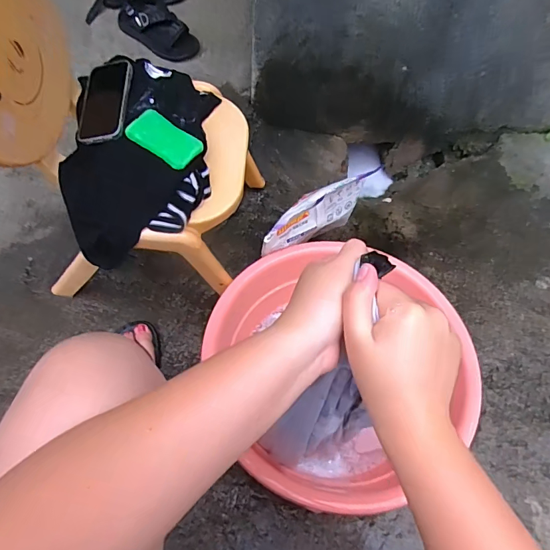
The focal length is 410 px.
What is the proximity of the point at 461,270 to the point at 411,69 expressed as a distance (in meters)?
0.47

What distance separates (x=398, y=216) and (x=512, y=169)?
0.32 meters

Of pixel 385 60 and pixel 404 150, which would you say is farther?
pixel 404 150

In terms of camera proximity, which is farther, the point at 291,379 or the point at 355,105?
the point at 355,105

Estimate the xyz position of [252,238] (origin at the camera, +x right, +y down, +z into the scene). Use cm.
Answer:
(-5.3, -8.3, 93.4)

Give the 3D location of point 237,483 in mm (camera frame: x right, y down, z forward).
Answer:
(-64, 355, 689)

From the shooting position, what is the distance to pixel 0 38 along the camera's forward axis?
1.534ft

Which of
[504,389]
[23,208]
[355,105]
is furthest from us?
[355,105]

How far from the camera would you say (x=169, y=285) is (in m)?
0.86

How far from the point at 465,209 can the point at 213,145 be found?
25.93 inches

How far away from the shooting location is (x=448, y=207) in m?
1.01

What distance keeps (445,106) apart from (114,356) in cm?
100.8

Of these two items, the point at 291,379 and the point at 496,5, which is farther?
the point at 496,5

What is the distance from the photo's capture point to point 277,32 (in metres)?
0.83

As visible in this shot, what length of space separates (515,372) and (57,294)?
35.73 inches

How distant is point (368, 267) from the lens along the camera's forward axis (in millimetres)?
290

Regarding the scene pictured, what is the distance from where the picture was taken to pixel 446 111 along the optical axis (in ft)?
3.33

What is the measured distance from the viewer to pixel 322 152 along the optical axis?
3.486ft

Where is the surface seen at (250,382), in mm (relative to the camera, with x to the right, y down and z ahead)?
(-16, 69, 260)

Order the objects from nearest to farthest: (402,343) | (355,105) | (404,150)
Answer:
(402,343), (355,105), (404,150)

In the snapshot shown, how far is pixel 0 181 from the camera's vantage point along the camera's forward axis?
0.84 m

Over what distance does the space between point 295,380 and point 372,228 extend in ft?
2.58

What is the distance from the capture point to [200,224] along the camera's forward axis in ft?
1.98
